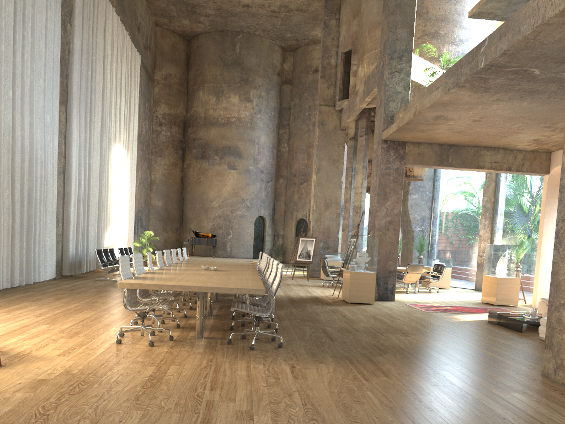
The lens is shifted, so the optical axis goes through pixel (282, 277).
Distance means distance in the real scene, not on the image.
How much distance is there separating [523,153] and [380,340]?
7.81 m

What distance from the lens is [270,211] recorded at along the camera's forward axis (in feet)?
85.6

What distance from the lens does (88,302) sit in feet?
29.1

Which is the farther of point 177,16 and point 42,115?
point 177,16

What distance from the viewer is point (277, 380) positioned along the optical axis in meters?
4.53

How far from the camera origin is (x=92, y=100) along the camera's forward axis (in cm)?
1426

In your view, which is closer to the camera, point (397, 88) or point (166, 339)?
point (166, 339)

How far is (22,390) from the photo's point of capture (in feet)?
12.7

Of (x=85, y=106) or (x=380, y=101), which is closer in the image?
(x=380, y=101)

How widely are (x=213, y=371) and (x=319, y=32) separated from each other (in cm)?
2296

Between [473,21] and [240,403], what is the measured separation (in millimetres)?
14867

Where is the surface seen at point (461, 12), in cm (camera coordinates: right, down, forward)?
(524, -776, 1420)

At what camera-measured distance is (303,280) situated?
17.2m

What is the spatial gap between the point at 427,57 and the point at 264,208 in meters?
12.8

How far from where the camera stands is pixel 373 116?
19038 millimetres

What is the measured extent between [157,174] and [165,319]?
736 inches

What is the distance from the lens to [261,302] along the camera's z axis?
6.80 m

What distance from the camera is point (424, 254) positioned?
18459 millimetres

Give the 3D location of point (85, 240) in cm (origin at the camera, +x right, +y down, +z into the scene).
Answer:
(-574, -107, 1412)

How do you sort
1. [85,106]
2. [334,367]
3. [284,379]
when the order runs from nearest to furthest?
[284,379]
[334,367]
[85,106]

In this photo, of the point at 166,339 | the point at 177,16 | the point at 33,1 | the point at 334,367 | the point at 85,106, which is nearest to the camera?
the point at 334,367

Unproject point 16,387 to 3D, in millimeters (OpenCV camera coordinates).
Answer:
(-2147, 890, 3918)

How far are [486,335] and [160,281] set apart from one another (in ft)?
16.9
